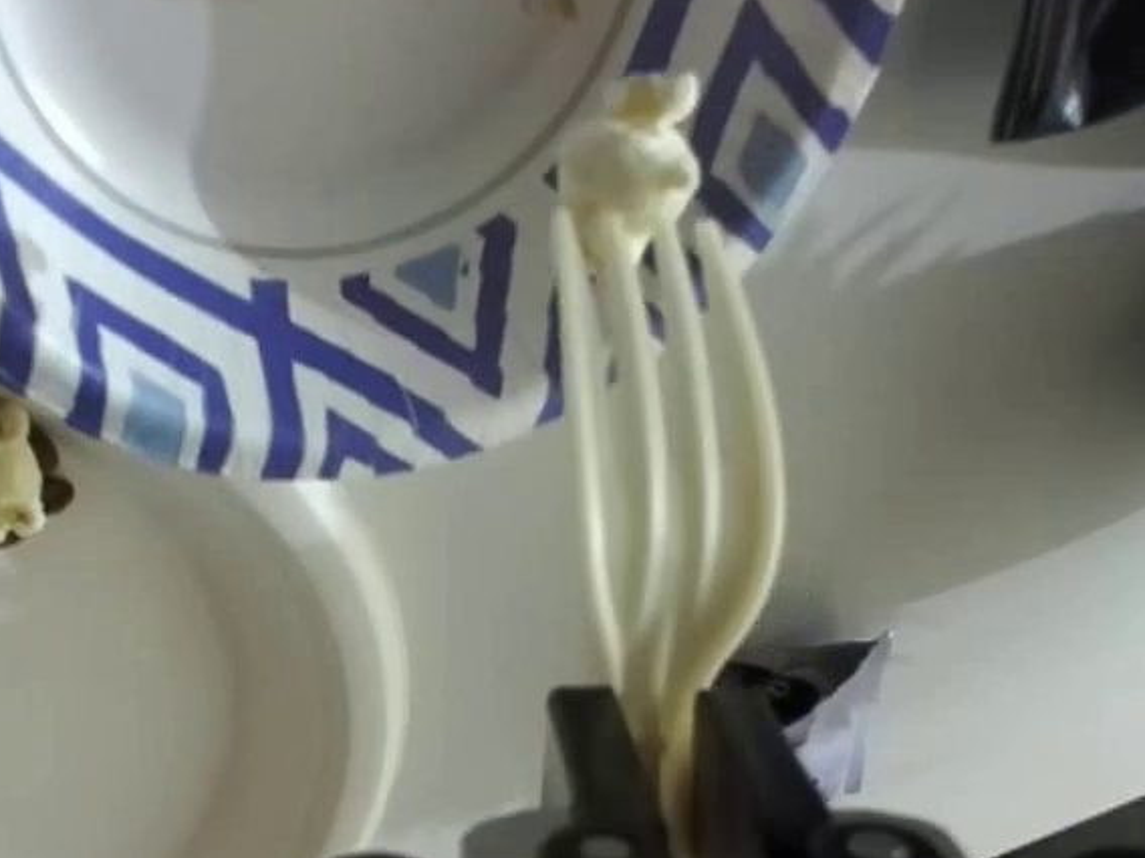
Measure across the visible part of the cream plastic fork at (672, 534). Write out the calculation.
Physical size ~ 2.3 cm
Endpoints: (585, 545), (781, 521)
Apparent size = sqrt((781 - 585)**2 + (545 - 521)**2) = 197 px
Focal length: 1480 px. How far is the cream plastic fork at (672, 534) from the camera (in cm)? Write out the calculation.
Distance from the camera = focal length * physical size / apparent size = 1480 * 2.3 / 197 = 17.3 cm
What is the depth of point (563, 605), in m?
0.32
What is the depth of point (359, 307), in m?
0.23
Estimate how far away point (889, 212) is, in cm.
27.7
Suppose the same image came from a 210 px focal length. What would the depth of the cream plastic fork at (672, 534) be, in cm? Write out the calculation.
Distance from the camera = focal length * physical size / apparent size = 210 * 2.3 / 197 = 2.5 cm
